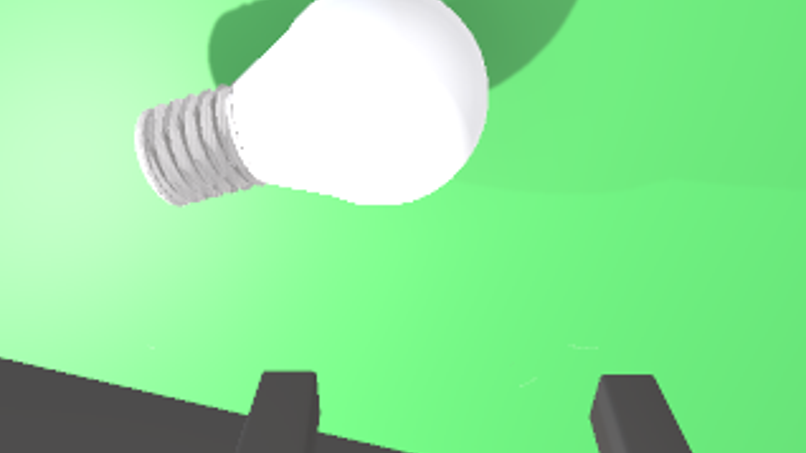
> Operator check: the bulb left or right of TCP?
Left
> what's the forward distance to the bulb from the fingertips along the tool axis
4.9cm
